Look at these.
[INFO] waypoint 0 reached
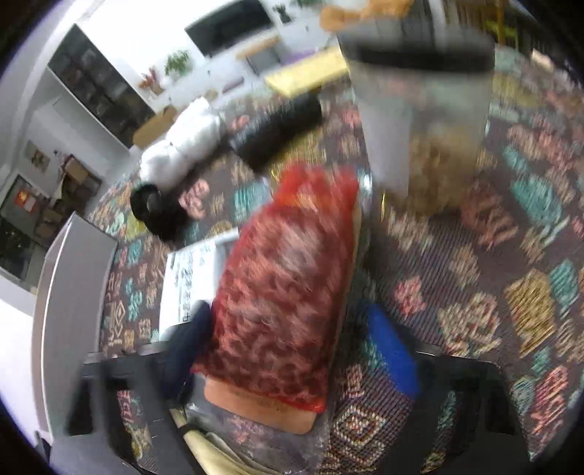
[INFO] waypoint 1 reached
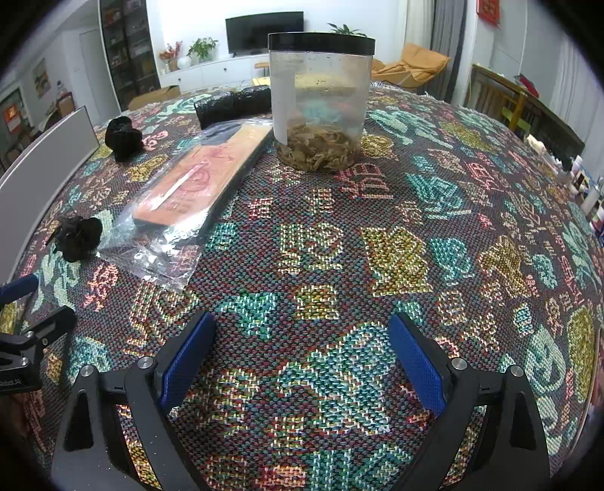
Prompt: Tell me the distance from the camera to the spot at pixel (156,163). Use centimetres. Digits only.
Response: 22.2

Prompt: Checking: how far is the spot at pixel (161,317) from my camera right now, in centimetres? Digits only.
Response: 11.6

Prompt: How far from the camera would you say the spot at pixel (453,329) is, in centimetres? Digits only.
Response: 10.7

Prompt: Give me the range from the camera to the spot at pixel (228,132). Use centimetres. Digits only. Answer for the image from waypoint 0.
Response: 30.9

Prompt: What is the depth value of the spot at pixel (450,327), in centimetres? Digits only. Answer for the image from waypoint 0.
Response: 10.3

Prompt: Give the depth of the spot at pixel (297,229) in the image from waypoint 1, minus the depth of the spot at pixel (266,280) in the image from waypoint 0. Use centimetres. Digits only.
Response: 5.8

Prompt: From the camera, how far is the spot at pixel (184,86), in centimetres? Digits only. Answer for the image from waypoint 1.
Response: 209.0

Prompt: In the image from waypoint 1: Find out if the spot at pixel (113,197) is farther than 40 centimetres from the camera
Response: no

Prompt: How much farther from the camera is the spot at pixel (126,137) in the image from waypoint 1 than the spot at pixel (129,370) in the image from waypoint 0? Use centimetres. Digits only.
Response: 16.3

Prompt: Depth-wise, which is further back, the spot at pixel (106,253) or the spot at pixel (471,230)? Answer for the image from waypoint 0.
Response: spot at pixel (106,253)

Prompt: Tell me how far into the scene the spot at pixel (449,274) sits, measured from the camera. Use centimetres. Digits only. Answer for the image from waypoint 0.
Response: 11.7

